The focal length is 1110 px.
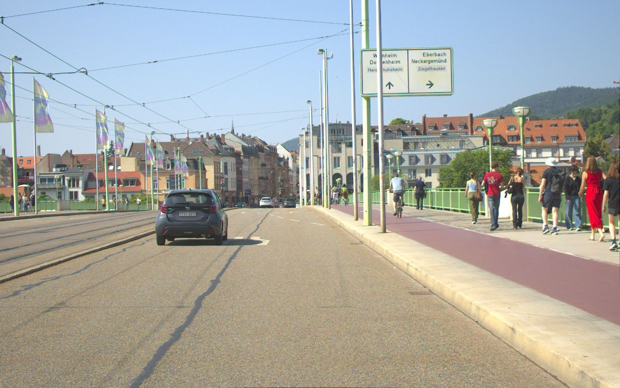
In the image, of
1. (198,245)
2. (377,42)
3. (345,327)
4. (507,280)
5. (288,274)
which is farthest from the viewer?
(377,42)

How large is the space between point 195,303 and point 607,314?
5330 millimetres

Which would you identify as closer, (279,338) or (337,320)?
(279,338)

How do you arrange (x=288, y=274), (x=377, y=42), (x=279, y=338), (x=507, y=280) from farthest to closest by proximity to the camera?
1. (x=377, y=42)
2. (x=288, y=274)
3. (x=507, y=280)
4. (x=279, y=338)

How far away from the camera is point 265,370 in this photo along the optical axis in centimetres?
887

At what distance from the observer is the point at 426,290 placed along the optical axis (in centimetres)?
1559

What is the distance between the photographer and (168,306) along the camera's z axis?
1327cm

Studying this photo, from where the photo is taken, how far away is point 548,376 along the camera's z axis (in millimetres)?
8587

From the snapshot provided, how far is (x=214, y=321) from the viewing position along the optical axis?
1192 centimetres

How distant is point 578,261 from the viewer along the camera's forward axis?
55.1 feet

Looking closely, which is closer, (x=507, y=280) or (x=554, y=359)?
(x=554, y=359)

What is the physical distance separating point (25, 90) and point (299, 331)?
66.8 meters

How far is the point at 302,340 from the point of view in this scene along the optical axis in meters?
10.5

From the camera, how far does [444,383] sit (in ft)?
27.1

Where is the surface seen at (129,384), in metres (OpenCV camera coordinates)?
(-1.34, 1.45, 8.31)

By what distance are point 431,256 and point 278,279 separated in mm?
3226

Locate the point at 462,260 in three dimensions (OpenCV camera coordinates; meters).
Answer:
(2.51, 1.14, 17.97)

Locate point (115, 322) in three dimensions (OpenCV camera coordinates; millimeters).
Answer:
(-2057, 1404, 11824)

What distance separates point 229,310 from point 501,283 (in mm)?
3554

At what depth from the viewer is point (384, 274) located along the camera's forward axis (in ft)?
59.0

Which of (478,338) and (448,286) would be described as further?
(448,286)

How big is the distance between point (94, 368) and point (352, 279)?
336 inches

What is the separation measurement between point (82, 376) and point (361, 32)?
115ft
